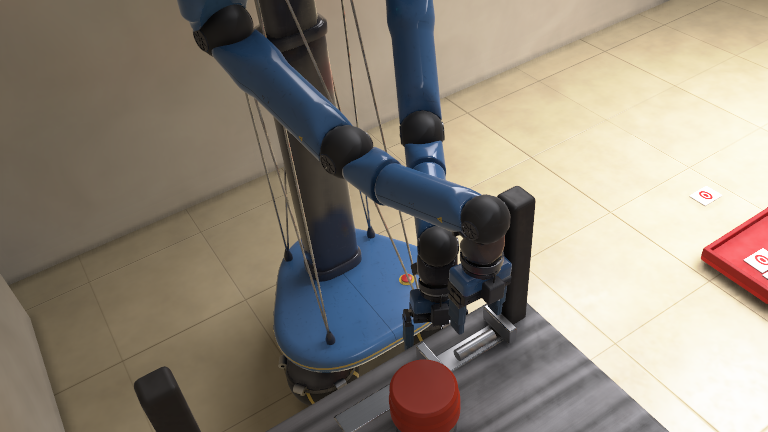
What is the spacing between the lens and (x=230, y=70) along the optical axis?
1281 mm

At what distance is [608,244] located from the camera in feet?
8.197

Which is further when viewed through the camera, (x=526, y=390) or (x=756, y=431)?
(x=756, y=431)

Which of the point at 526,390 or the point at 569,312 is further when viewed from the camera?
the point at 569,312

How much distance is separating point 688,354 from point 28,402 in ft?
6.304

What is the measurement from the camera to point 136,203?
8.906 feet

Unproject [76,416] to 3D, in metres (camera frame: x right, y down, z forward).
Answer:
(-0.967, 0.630, 2.134)

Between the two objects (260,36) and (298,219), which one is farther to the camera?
(298,219)

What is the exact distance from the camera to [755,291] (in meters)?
2.227

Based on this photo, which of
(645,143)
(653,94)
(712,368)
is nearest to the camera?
(712,368)

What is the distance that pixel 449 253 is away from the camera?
122.6cm

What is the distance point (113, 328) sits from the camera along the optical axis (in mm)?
2394

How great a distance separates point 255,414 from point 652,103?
2.260 meters

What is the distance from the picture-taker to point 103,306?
2477mm

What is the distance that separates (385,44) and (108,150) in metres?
1.231

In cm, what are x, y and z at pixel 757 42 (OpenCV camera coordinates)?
(191.4, -88.9, 347.7)

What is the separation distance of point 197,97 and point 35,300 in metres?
0.969

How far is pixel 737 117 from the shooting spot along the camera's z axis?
301.3 centimetres

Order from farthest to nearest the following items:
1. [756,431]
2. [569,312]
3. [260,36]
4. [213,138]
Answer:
[213,138] → [569,312] → [756,431] → [260,36]

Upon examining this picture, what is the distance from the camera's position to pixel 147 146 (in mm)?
2607

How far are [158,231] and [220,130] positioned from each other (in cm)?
48.3

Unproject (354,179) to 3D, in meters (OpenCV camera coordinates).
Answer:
(-0.051, -0.063, 1.177)

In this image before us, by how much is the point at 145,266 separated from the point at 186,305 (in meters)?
0.297
